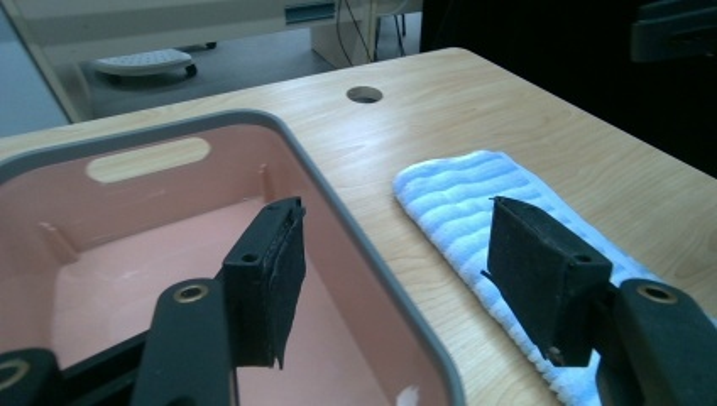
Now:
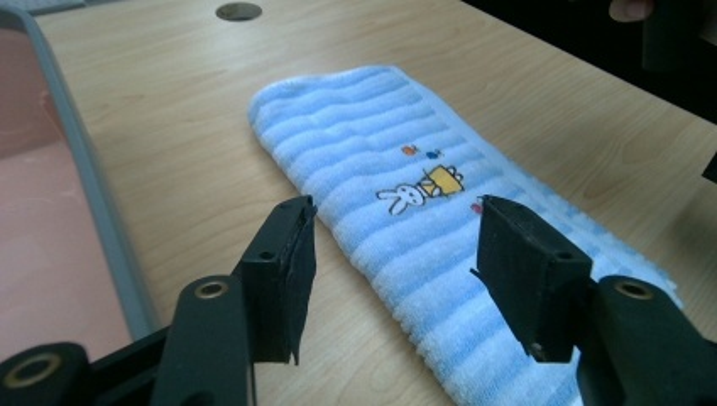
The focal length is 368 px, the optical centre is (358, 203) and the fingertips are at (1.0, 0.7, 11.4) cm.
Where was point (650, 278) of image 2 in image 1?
out of view
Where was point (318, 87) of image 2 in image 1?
[447, 168]
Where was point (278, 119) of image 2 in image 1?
[420, 193]
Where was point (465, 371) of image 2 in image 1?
out of view
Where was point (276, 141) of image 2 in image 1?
[421, 211]
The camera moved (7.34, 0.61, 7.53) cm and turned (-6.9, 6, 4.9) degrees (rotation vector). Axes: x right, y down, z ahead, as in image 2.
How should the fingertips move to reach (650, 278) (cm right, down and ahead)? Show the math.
Match in image 1: out of view, so can't triangulate
Depth by eye ≈ 19.4 cm
Right of the camera = (x - centre x) * depth / focal length = (650 - 358) * 19.4 / 368 = 15.4 cm
Down from the camera = (y - centre y) * depth / focal length = (278 - 203) * 19.4 / 368 = 4.0 cm
Offset = (right, down, depth) - fingertips = (15.4, 4.0, 19.4) - (1.0, 0.7, 11.4) = (14.4, 3.3, 8.0) cm
Would closing now pinch that exact spot? no
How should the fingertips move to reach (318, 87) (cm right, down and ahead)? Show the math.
Match in image 1: (447, 168)
Lens distortion: small
Without the rotation = (447, 168) rotated by (6.9, -6, -4.9) degrees = (403, 118)
Parallax in x = 403 - 318 = 85 px
Pixels from centre = 403 - 358 = 45 px
Depth = (focal length * move right - pixels from centre * move ahead) / parallax = (368 * 7.34 - 45 * 7.53) / 85 = (2701.12 - 338.85) / 85 = 2362.27 / 85 = 27.8 cm
Right of the camera = (x - centre x) * depth / focal length = (318 - 358) * 27.8 / 368 = -3.0 cm
Down from the camera = (y - centre y) * depth / focal length = (87 - 203) * 27.8 / 368 = -8.8 cm
Offset = (right, down, depth) - fingertips = (-3.0, -8.8, 27.8) - (1.0, 0.7, 11.4) = (-4.0, -9.5, 16.4) cm
Would closing now pinch that exact spot? no
